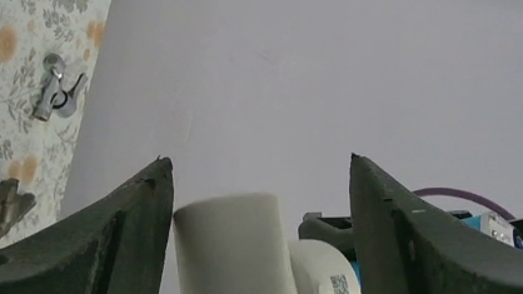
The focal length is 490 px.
**Fingertips to the elbow at <234, 277>, what's the distance? (Unit: meters)**
Approximately 0.031 meters

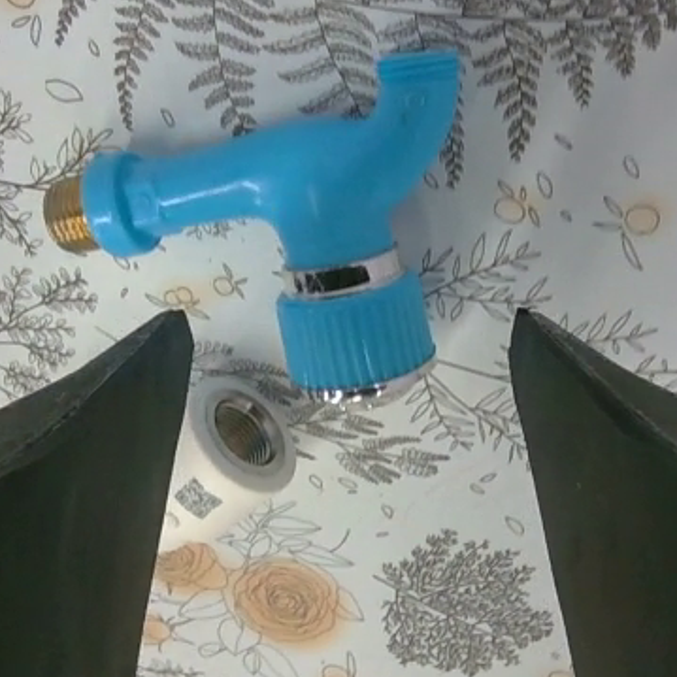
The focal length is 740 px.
**Fingertips to the blue faucet at <306, 214>, what's the distance? (Unit: meters)**
Approximately 0.035 meters

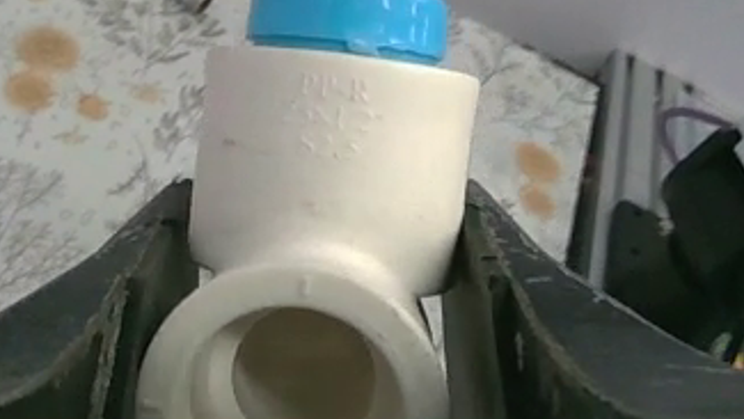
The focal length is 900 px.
**Fingertips to the white fitting at <330, 225>, what's the distance? (Unit: meters)**
Approximately 0.042 meters

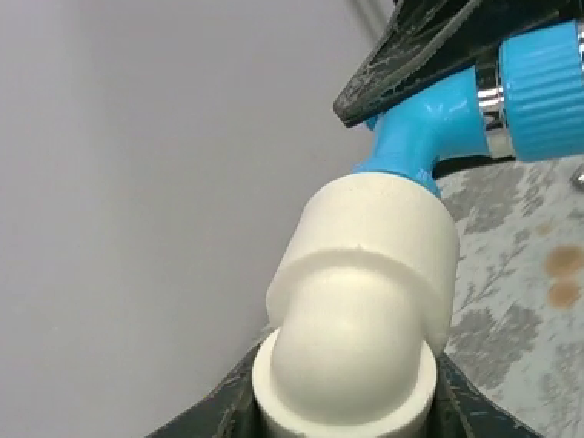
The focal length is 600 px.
**Fingertips to the white elbow fitting at <358, 317>, what's the distance? (Unit: meters)**
Approximately 0.043 meters

